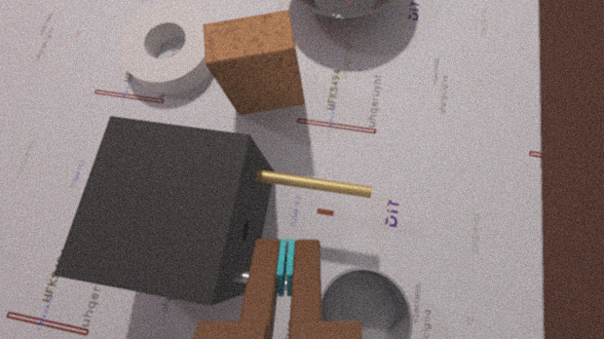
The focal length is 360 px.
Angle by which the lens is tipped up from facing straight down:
15°
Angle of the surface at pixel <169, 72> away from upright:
90°
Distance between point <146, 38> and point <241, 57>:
12 cm
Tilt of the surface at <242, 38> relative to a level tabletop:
0°
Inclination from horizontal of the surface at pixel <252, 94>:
90°
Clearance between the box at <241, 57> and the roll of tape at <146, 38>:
2 cm
